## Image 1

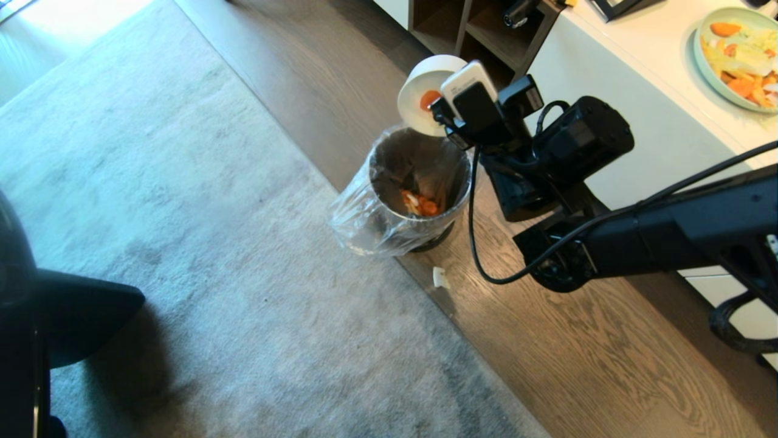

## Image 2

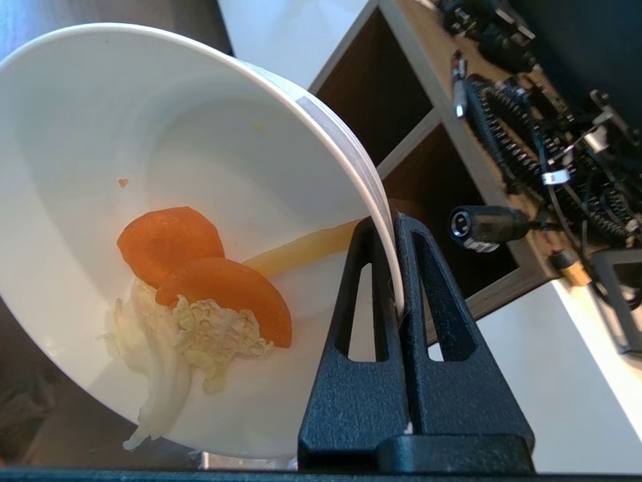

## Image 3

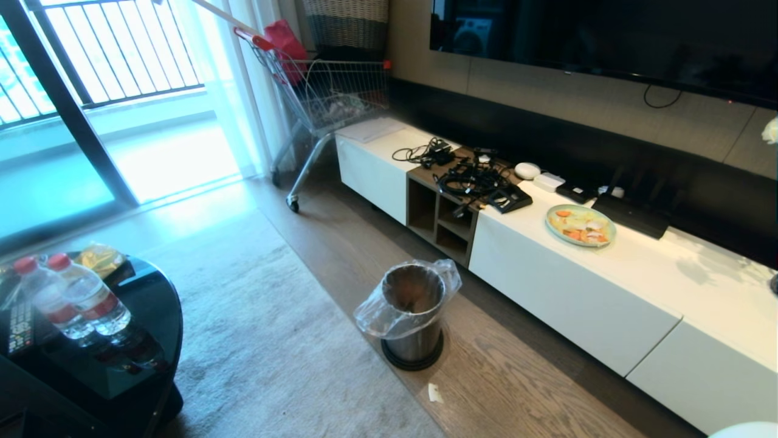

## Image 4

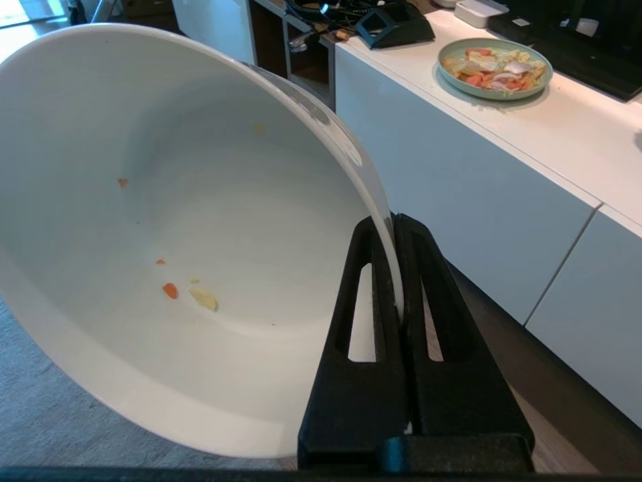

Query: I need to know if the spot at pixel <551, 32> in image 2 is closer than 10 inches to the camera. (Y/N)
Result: N
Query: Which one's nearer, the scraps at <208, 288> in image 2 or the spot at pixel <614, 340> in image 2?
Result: scraps at <208, 288> in image 2
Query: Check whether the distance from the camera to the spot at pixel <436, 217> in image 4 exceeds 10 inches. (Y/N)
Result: Y
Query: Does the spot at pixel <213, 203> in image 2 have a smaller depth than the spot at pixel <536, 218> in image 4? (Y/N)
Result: Y
